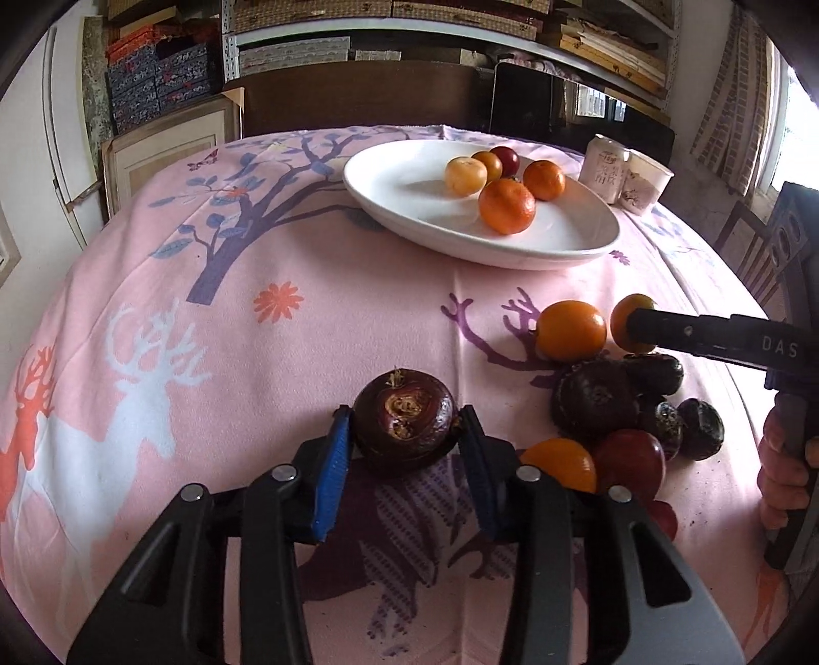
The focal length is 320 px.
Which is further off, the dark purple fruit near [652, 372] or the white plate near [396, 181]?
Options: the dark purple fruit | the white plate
the white plate

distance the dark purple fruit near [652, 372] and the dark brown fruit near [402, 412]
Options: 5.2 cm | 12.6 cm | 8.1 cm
12.6 cm

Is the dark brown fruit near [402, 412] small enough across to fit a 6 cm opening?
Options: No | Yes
Yes

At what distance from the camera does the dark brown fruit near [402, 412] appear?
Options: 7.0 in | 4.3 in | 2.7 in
4.3 in

